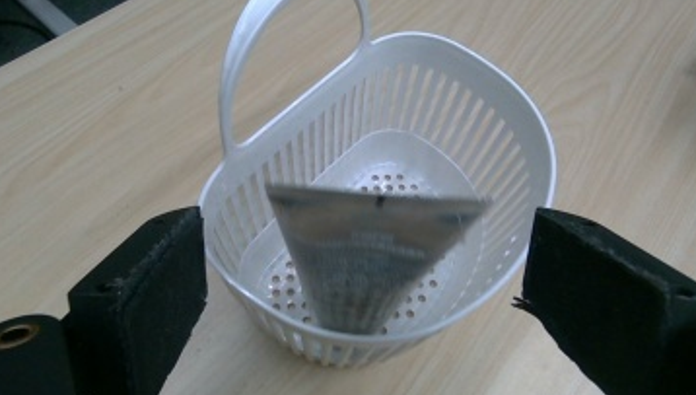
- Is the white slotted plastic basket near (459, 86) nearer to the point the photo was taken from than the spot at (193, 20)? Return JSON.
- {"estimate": true}
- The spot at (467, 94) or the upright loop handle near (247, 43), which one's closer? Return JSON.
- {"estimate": "upright loop handle near (247, 43)"}
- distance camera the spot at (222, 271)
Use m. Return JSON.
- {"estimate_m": 0.147}
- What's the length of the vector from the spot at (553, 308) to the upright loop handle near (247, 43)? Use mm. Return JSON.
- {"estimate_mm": 118}
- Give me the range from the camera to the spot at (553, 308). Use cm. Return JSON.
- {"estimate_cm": 8.9}
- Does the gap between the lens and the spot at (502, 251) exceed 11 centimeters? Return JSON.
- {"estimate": true}
